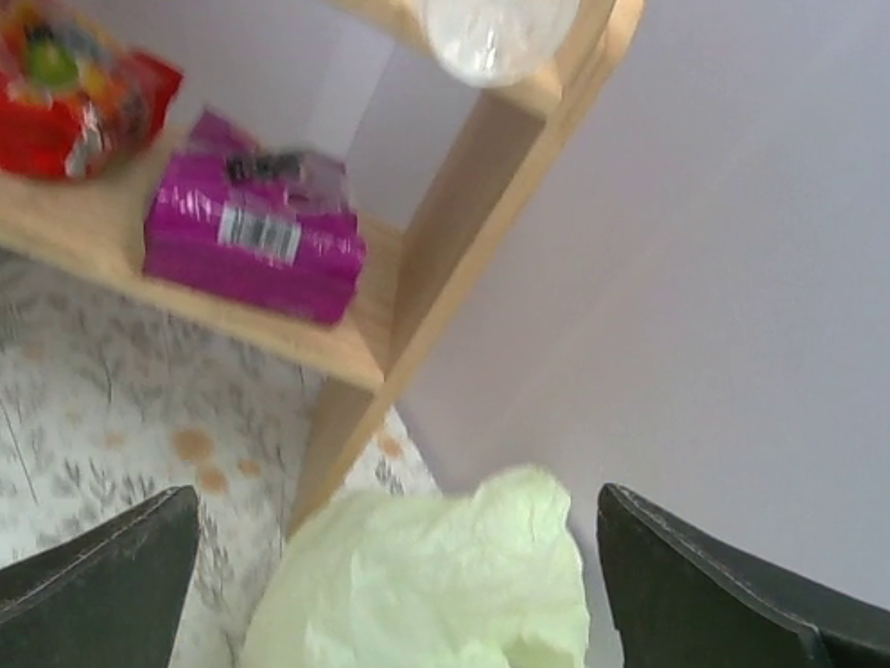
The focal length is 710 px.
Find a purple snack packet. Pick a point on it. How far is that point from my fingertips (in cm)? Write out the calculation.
Where the fingertips would meet: at (396, 503), depth ~ 14.9 cm
Purple snack packet: at (252, 225), depth ~ 42.3 cm
Ahead = object depth - fingertip depth = 42.3 - 14.9 = 27.4 cm
Right of the fingertips ~ -8.9 cm
Down from the fingertips ~ -13.1 cm
Straight-line distance = sqrt(ahead**2 + right**2 + down**2) = sqrt(27.4**2 + (-8.9)**2 + (-13.1)**2) = 31.6 cm
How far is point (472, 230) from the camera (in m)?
0.411
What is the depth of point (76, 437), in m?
0.595
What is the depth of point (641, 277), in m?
0.563
